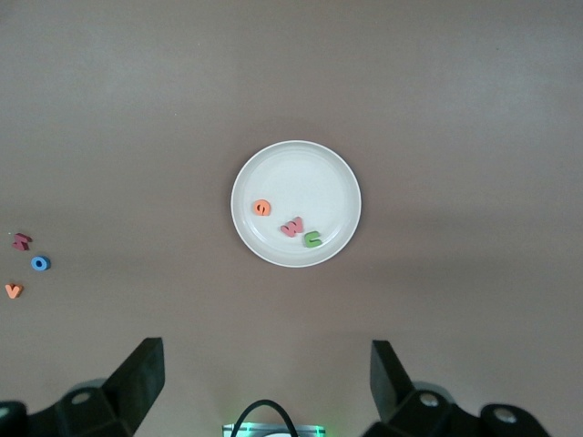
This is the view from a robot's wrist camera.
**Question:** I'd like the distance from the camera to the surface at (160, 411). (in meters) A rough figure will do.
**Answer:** The estimated depth of the surface at (160, 411) from the camera is 0.66 meters.

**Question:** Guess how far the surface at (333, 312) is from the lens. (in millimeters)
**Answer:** The surface at (333, 312) sits 610 millimeters from the camera.

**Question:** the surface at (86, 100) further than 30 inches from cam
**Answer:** no

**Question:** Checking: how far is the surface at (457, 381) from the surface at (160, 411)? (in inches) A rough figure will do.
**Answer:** The actual distance between the surface at (457, 381) and the surface at (160, 411) is close to 22 inches.

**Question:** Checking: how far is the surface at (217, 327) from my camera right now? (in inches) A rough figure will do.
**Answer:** From the viewpoint of this photo, the surface at (217, 327) is 24 inches away.

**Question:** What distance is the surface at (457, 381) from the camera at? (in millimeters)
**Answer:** The surface at (457, 381) has a depth from the camera of 646 millimeters.

